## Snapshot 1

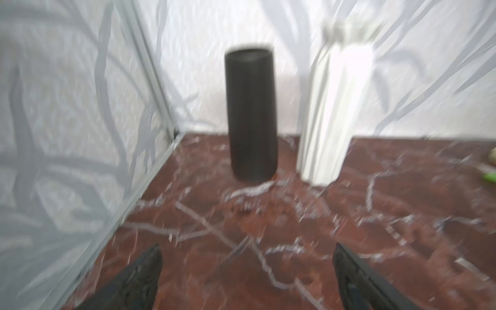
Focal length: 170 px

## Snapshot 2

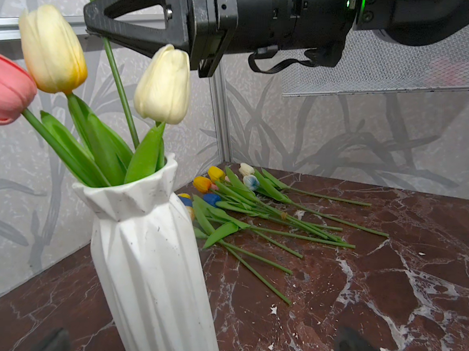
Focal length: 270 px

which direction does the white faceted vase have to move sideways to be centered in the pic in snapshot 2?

right

